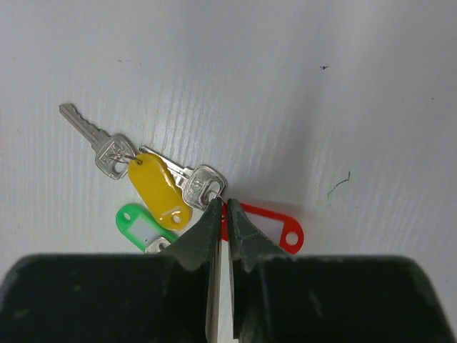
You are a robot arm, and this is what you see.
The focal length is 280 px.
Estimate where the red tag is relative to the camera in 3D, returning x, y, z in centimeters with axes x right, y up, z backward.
2.6, -2.9, -15.2
